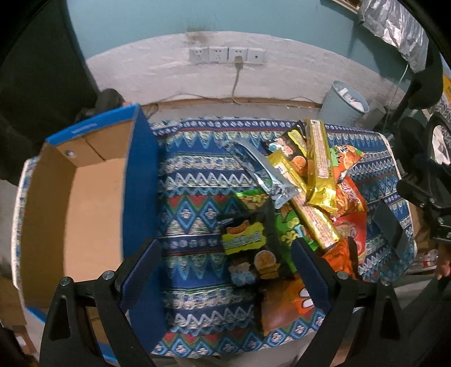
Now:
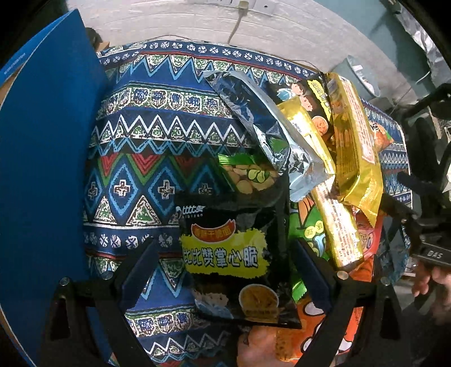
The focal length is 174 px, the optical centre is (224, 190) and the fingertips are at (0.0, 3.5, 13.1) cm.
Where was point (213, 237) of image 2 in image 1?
[239, 231]
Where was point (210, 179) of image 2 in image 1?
[234, 206]
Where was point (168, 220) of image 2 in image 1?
[213, 230]
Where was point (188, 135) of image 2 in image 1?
[219, 183]
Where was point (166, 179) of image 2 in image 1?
[210, 208]
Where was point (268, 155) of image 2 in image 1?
[264, 188]
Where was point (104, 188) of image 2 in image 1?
[173, 215]
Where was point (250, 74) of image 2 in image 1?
[250, 137]
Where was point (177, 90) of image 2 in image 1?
[208, 156]
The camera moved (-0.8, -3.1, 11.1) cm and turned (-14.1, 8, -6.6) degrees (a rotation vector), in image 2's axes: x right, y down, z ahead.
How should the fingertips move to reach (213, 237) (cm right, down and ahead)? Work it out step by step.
Match in image 1: (239, 231)
Lens distortion: small
With the camera's turn undone = (239, 231) rotated by (14.1, -8, 6.6) degrees = (212, 187)
Shift in y = 187 - 237 = -50 px
Pixels from centre = 187 - 190 = -3 px
Depth = (focal length × move down - pixels from centre × move ahead) / shift = (174 × (-3.1) - (-3) × 11.1) / (-50) = (-539.4 - (-33.3)) / (-50) = -506.1 / (-50) = 10.1 cm
Right of the camera = (x - centre x) × depth / focal length = (213 - 224) × 10.1 / 174 = -0.6 cm
Down from the camera = (y - centre y) × depth / focal length = (237 - 190) × 10.1 / 174 = 2.7 cm
From the fingertips = (right, down, depth) - fingertips = (-0.6, 2.7, 10.1) - (0.0, 3.5, 13.1) = (-0.6, -0.8, -3.0) cm
Is that point where the fingertips would close? maybe
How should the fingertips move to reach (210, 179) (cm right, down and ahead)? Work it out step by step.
Match in image 1: (234, 206)
Lens distortion: small
With the camera's turn undone = (234, 206) rotated by (14.1, -8, 6.6) degrees = (210, 163)
Shift in y = 163 - 179 = -16 px
Pixels from centre = 163 - 190 = -27 px
Depth = (focal length × move down - pixels from centre × move ahead) / shift = (174 × (-3.1) - (-27) × 11.1) / (-16) = (-539.4 - (-299.7)) / (-16) = -239.7 / (-16) = 15.0 cm
Right of the camera = (x - centre x) × depth / focal length = (210 - 224) × 15.0 / 174 = -1.2 cm
Down from the camera = (y - centre y) × depth / focal length = (179 - 190) × 15.0 / 174 = -0.9 cm
From the fingertips = (right, down, depth) - fingertips = (-1.2, -0.9, 15.0) - (0.0, 3.5, 13.1) = (-1.2, -4.4, 1.9) cm
Is that point where the fingertips would close? no
